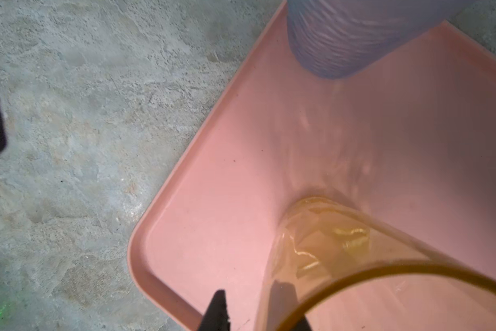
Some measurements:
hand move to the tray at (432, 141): 0.134 m to the right / 0.005 m up / 0.117 m forward
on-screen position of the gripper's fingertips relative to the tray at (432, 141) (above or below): below
